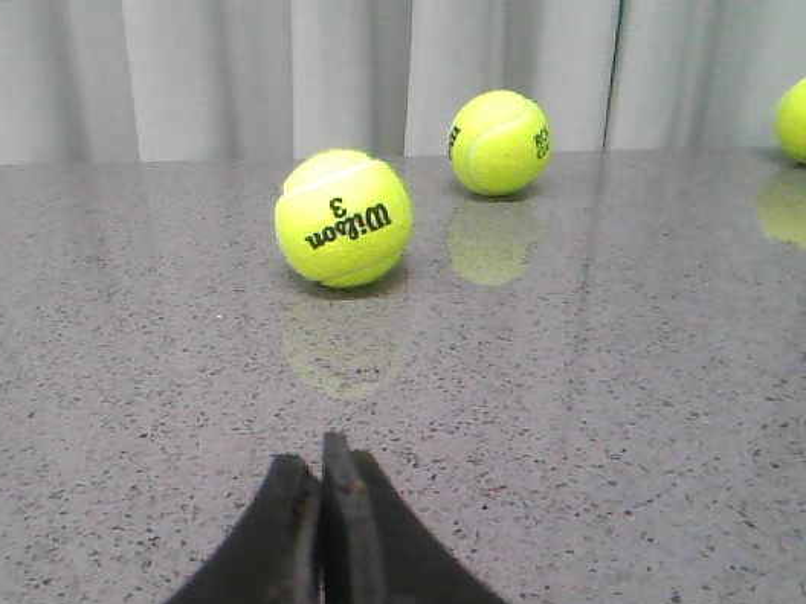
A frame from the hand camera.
To grasp the Wilson ball, the gripper must open about 2.7 in.
